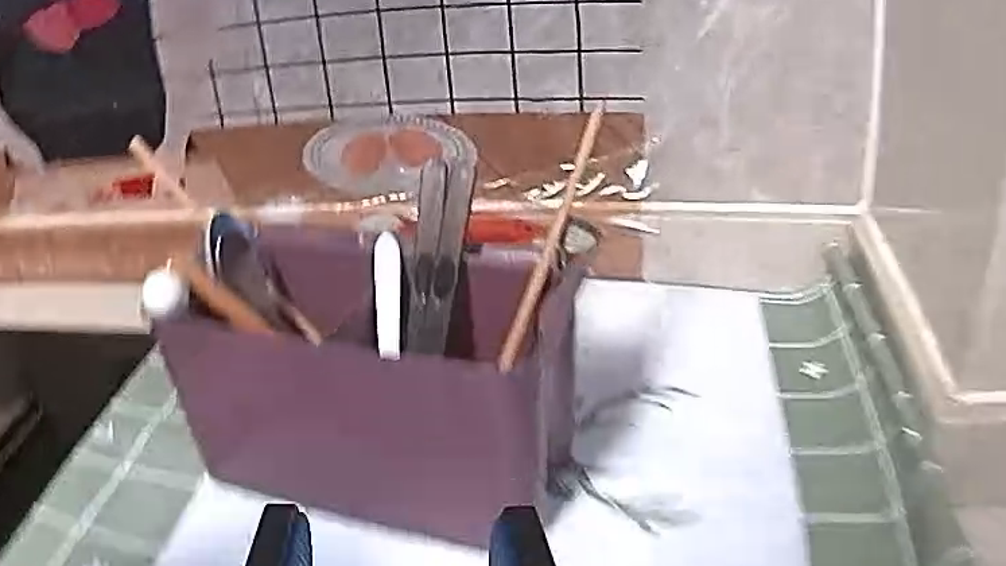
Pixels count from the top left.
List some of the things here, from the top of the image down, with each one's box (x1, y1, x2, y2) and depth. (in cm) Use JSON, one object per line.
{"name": "metal spoon", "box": [203, 212, 322, 344], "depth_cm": 40.1}
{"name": "purple utensil box", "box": [156, 229, 586, 547], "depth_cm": 33.1}

